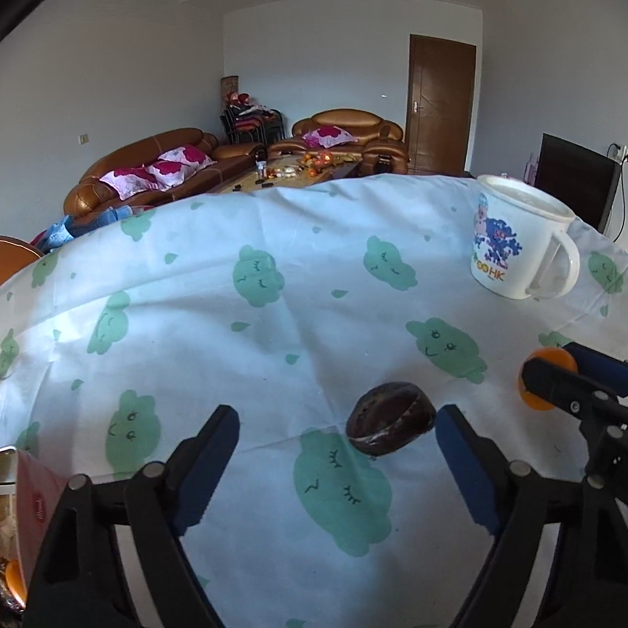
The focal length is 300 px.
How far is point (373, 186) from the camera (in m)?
0.290
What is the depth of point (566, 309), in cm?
23.3
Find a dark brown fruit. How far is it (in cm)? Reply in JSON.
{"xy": [394, 413], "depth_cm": 12.6}
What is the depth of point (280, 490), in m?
0.128
